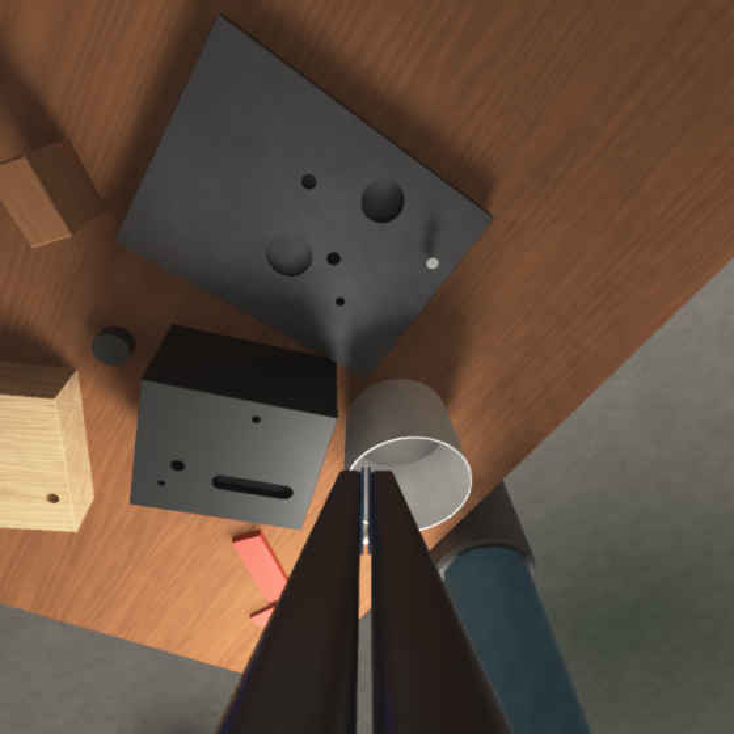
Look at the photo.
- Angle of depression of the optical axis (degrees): 58°
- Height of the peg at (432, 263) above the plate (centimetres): 1.4 cm
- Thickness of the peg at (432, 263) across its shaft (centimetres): 0.7 cm
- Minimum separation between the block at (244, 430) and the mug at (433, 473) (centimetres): 1.6 cm
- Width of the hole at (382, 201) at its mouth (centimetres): 2.4 cm
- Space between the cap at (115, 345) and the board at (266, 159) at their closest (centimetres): 5.8 cm
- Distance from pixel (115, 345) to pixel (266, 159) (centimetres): 15.1 cm
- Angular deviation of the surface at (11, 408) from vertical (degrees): 90°
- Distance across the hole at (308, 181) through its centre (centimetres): 0.8 cm
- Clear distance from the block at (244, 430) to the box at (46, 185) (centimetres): 7.6 cm
